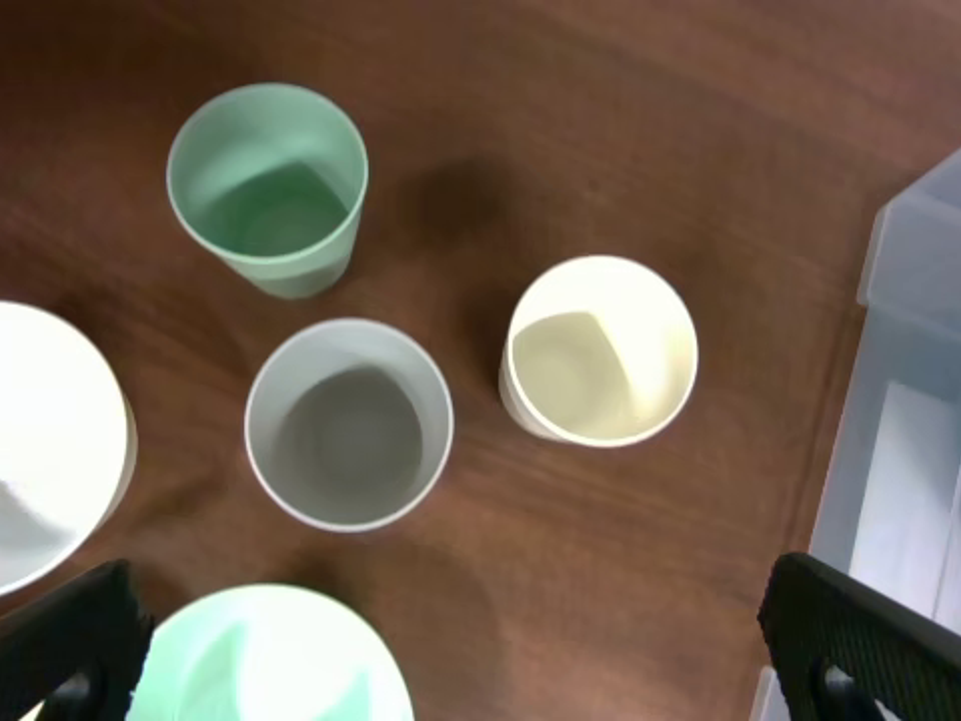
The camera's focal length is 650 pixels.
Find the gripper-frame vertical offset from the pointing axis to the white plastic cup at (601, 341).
6 cm down
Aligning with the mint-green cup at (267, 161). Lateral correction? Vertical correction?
9 cm to the left and 2 cm up
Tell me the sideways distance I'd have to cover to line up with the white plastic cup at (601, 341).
7 cm to the right
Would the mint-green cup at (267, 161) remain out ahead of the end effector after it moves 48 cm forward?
no
